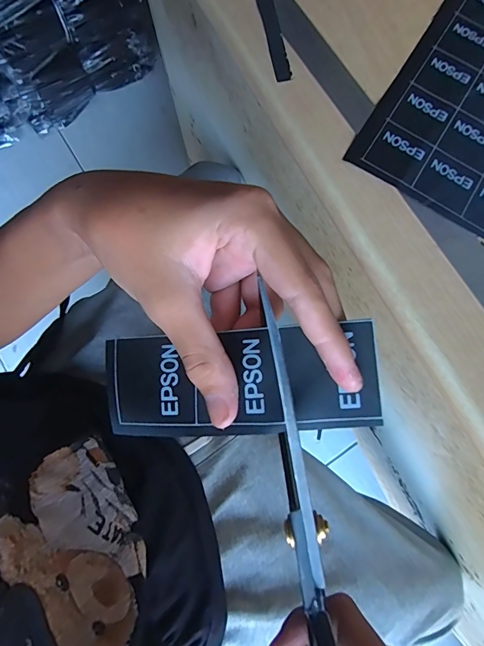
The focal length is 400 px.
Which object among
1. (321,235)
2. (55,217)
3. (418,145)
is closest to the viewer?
(55,217)

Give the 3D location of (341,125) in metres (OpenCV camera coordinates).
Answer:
(0.074, -0.147, 0.276)

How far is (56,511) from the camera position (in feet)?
0.97

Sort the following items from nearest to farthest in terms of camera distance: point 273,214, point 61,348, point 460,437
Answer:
1. point 273,214
2. point 460,437
3. point 61,348

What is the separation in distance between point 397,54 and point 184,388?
0.983ft

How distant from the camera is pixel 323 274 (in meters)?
0.17

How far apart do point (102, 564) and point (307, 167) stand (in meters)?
0.31

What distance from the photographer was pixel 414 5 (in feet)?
0.96

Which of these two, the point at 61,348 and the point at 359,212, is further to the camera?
the point at 61,348

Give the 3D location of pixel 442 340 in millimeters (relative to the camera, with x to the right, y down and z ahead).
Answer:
(130, 10, 250)

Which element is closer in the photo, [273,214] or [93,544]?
[273,214]

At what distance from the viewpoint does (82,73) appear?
1.00 metres

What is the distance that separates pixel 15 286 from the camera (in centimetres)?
24.4

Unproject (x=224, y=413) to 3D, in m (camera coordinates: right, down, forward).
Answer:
(-0.006, 0.035, 0.167)

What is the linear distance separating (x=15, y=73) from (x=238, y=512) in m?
1.06

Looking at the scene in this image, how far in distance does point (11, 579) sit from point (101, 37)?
113.6 cm

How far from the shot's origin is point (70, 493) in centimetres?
30.9

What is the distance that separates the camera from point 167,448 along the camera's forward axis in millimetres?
385

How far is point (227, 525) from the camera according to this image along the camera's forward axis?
0.41 metres

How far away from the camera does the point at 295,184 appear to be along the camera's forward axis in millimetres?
392

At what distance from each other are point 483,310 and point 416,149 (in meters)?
0.12

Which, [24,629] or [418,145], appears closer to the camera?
[24,629]

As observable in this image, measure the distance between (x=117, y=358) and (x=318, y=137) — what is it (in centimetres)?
20.6
